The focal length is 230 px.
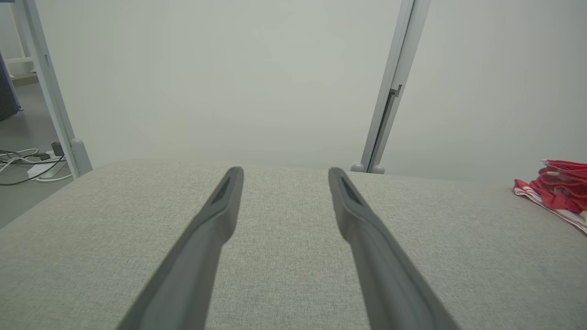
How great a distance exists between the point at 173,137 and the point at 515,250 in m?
0.84

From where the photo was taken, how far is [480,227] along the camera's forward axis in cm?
31.6

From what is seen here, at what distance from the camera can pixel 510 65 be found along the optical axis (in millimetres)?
589

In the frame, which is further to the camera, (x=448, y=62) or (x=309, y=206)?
(x=448, y=62)

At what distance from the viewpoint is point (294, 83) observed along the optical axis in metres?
0.64

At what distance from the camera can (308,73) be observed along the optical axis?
62.3cm

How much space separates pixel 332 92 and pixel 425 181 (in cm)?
34.6

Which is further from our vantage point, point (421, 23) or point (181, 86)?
point (181, 86)

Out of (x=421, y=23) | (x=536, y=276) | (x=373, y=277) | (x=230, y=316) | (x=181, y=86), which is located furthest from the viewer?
(x=181, y=86)

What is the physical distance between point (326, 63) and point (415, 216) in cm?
45.6

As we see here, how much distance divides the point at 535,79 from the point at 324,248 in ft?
2.66

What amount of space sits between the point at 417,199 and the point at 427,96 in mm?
409

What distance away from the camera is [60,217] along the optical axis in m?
0.29

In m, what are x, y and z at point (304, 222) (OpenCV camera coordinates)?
(0.016, 0.084, 0.299)

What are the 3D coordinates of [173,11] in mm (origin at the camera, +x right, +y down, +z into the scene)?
(-308, -384, 564)

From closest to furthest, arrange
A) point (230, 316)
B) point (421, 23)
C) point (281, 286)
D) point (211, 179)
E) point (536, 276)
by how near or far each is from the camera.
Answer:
1. point (230, 316)
2. point (281, 286)
3. point (536, 276)
4. point (211, 179)
5. point (421, 23)

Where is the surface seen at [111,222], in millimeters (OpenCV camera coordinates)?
(-230, 80, 278)

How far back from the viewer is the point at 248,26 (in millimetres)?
575

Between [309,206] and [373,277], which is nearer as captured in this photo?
[373,277]

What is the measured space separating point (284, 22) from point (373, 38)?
0.23 m

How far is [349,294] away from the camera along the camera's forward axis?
0.709ft

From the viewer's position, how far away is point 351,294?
0.22m

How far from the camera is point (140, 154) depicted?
763 millimetres
